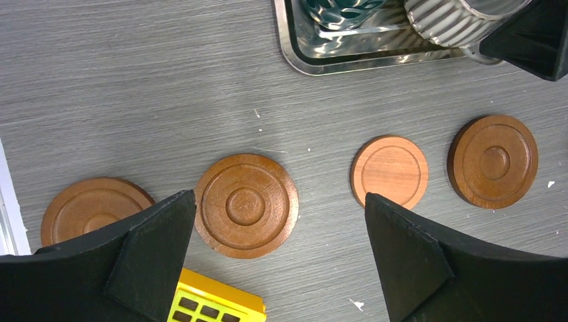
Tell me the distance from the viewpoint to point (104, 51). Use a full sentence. From the viewpoint of this photo, point (104, 51) is 10.9 inches away.
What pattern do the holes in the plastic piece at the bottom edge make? Grid
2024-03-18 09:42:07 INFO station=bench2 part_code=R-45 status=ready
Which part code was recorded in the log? The part code is R-45.
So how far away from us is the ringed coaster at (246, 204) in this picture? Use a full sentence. From where the picture was taken, the ringed coaster at (246, 204) is about 11.9 inches away.
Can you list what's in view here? There are round brown discs, a shiny metal tray holding a couple of items, a yellow plastic piece with holes, a white edge at the left, and black gripper parts, all over a grey wood-look surface.
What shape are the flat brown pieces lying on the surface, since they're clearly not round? Round
